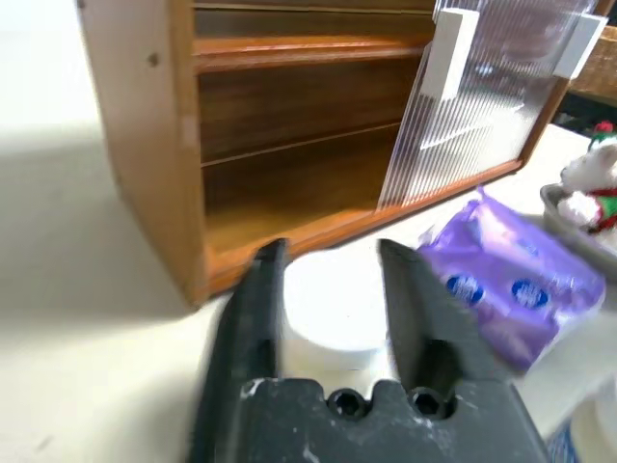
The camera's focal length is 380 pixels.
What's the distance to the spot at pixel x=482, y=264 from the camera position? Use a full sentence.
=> The spot at pixel x=482, y=264 lies at roughly 23.9 cm from the camera.
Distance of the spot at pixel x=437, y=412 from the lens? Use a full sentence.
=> From the viewpoint of this photo, the spot at pixel x=437, y=412 is 6.1 cm away.
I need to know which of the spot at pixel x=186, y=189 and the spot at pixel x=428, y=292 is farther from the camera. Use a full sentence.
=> Of the spot at pixel x=186, y=189 and the spot at pixel x=428, y=292, the more remote from the camera is the spot at pixel x=186, y=189.
